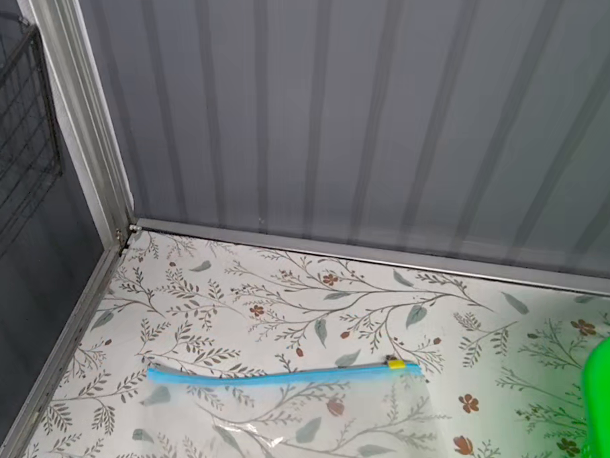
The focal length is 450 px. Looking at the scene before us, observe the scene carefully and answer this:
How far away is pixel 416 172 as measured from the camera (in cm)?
51.7

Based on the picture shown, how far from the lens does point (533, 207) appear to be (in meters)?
0.530

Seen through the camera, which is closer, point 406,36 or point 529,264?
point 406,36

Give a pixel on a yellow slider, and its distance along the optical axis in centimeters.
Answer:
(396, 364), 47.8 centimeters

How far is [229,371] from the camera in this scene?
456 millimetres

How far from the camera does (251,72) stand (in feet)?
1.532

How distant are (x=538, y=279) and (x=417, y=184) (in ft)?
0.540

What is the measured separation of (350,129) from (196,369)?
10.99 inches

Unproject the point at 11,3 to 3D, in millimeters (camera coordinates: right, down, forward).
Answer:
(-266, -196, 370)

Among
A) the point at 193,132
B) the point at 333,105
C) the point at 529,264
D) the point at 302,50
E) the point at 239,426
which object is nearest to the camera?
the point at 239,426

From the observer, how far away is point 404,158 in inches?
20.08

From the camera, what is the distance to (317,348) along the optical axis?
0.483m

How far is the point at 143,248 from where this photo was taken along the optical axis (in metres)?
0.566

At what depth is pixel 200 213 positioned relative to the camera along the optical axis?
59.1 cm

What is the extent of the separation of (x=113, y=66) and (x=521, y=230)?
462 millimetres

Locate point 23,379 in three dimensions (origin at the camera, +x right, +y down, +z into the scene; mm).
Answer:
(-322, 164, 450)

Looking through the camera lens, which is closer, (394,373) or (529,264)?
(394,373)

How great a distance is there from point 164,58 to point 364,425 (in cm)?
39.1
